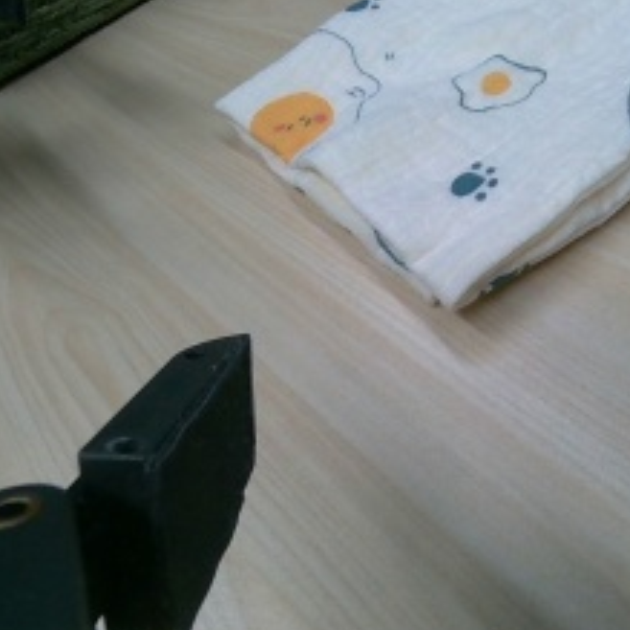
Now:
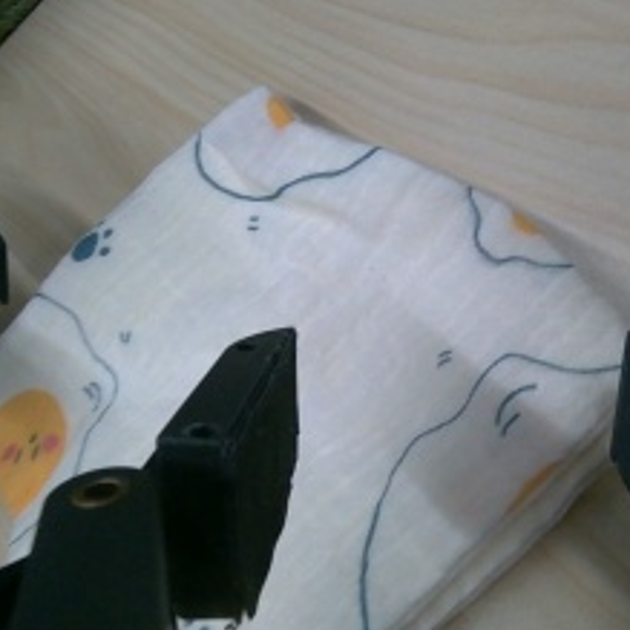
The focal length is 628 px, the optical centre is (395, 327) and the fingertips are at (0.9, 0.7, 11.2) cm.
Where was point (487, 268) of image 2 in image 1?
out of view
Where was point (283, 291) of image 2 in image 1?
[534, 10]
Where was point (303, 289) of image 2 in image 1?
[552, 5]
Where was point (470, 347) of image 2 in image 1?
out of view
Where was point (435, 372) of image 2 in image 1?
out of view
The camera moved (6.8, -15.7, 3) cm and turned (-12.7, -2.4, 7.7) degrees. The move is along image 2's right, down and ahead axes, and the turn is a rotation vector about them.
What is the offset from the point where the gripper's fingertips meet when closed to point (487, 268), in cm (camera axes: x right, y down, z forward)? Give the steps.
In image 1: out of view, so can't triangulate
Depth by eye ~ 13.5 cm
Right of the camera = (x - centre x) * depth / focal length = (487 - 395) * 13.5 / 628 = 2.0 cm
Down from the camera = (y - centre y) * depth / focal length = (268 - 327) * 13.5 / 628 = -1.3 cm
From the fingertips = (right, down, depth) - fingertips = (2.0, -1.3, 13.5) - (0.9, 0.7, 11.2) = (1.1, -2.0, 2.3) cm
If I closed now, would that point be between the fingertips? no
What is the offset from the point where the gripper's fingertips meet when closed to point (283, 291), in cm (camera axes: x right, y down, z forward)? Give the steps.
In image 1: (534, 10)
Lens distortion: small
Corrected for the turn = (534, 10) rotated by (12.7, 2.4, -7.7) degrees = (525, -216)
Shift in y = -216 - 291 = -507 px
Pixels from centre = -216 - 327 = -543 px
Depth = (focal length * move down - pixels from centre * move ahead) / shift = (628 * (-15.7) - (-543) * 3) / (-507) = (-9859.6 - (-1629)) / (-507) = -8230.6 / (-507) = 16.2 cm
Right of the camera = (x - centre x) * depth / focal length = (283 - 395) * 16.2 / 628 = -2.9 cm
Down from the camera = (y - centre y) * depth / focal length = (291 - 327) * 16.2 / 628 = -0.9 cm
From the fingertips = (right, down, depth) - fingertips = (-2.9, -0.9, 16.2) - (0.9, 0.7, 11.2) = (-3.8, -1.6, 5.0) cm
If I closed now, would that point be between the fingertips? no
